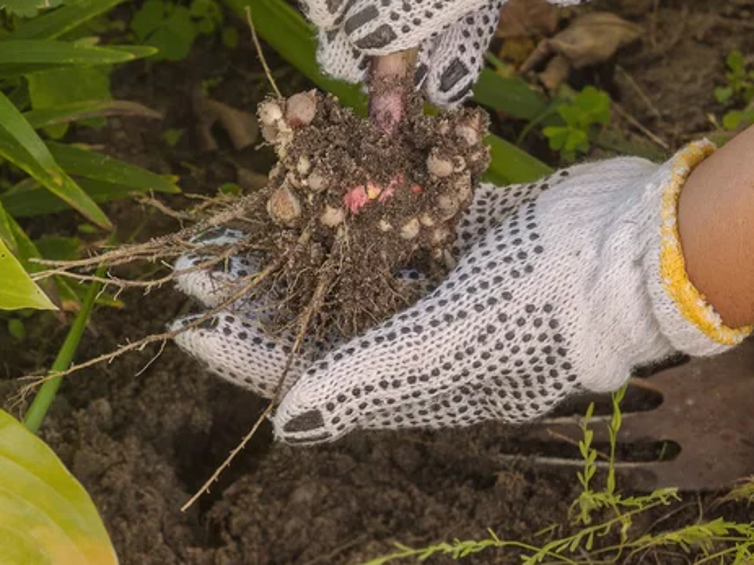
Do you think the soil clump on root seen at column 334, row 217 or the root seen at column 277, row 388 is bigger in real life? The soil clump on root
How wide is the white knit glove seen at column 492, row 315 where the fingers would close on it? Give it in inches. 4 in
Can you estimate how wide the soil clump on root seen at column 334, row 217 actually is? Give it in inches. 4 in
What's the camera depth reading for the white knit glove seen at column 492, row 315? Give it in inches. 26 in
